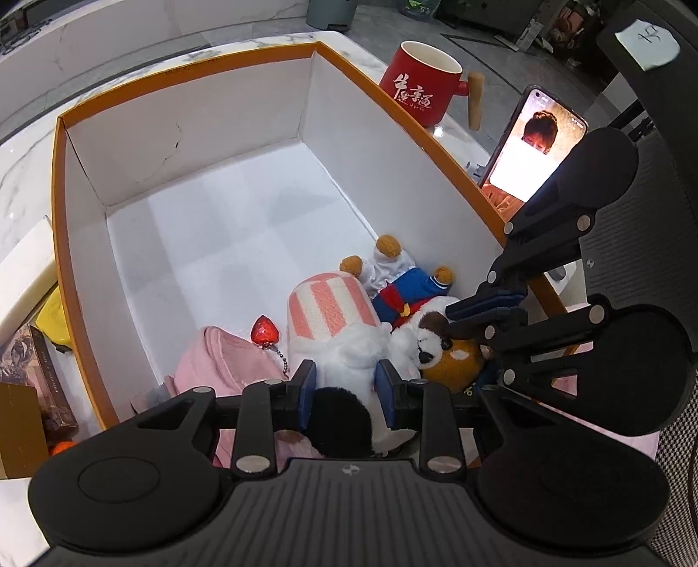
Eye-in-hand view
> Tell me how far into the scene point (369, 121) sits, measured from the camera. Use centimeters. Reply in plain English.
21.6 centimetres or so.
> Depth of point (515, 217) from the viewer? Use centimeters. Reply in plain English.
The camera is 14.7 centimetres from point (515, 217).
> how far away is point (588, 437) from the camera in this shot
Use centimeters. Reply in plain English.
The depth is 5.7 centimetres.
> which one closer to camera, point (319, 370) or point (407, 145)? Reply in plain English.
Point (319, 370) is nearer the lens.
> depth of point (186, 264)
Use centimeters. Reply in plain English.
Estimated at 22.8 centimetres.
